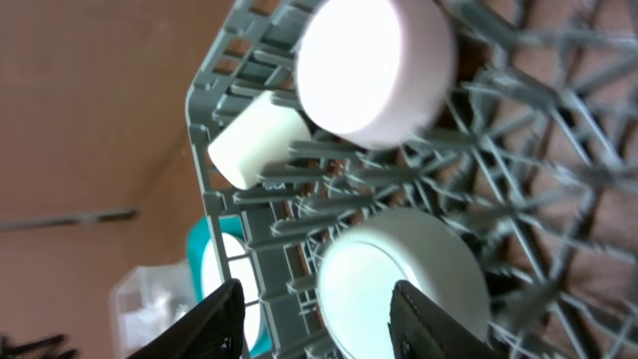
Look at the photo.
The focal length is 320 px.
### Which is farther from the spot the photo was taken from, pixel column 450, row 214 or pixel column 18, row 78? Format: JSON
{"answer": "pixel column 18, row 78"}

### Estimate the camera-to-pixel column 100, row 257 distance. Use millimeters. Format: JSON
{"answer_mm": 1056}

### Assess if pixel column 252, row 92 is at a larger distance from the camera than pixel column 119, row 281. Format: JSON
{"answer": false}

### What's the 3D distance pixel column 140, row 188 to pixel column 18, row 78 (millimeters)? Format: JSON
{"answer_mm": 521}

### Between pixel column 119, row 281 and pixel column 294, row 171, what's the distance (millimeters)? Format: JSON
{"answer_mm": 1029}

